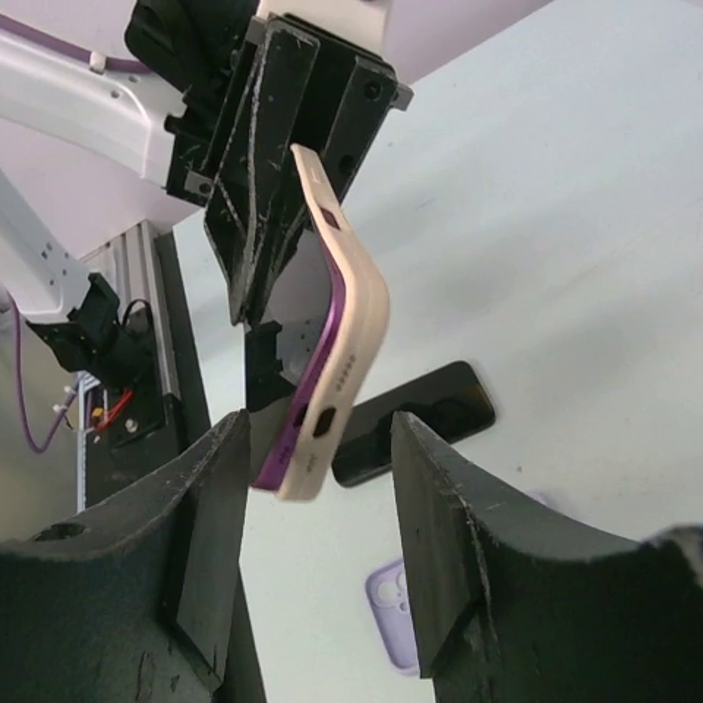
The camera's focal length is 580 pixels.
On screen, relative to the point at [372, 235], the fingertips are lower.
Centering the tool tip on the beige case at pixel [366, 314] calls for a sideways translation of 1.2 cm right.
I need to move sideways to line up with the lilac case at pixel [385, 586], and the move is 4.7 cm right.
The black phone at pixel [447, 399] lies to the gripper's right.
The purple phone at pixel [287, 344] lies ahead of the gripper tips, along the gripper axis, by 4.7 cm.
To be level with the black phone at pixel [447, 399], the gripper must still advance 20.1 cm.
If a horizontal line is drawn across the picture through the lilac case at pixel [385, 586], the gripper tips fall above it.
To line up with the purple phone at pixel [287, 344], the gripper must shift left.
